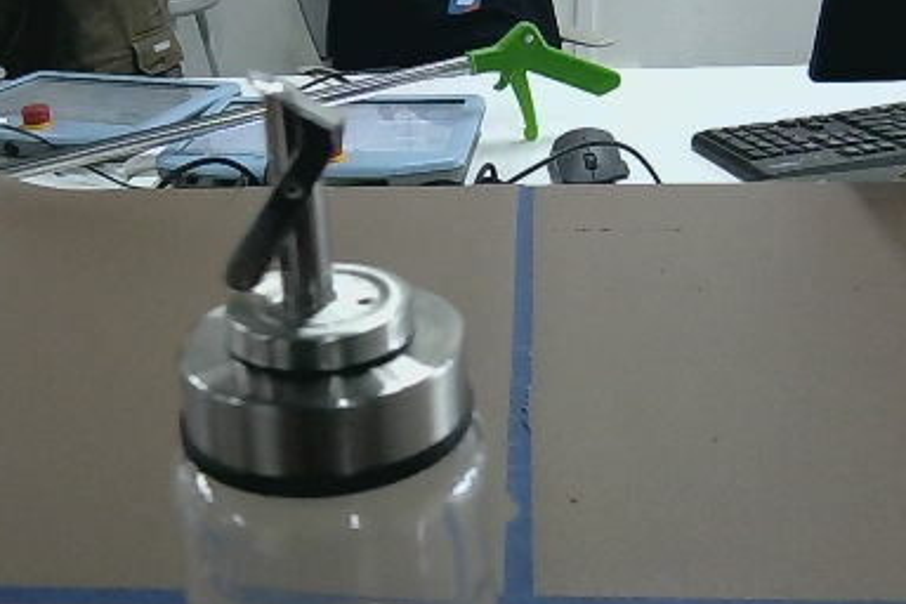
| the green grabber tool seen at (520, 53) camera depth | 1084 mm. |
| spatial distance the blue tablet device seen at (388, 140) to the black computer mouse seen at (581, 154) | 187 mm. |
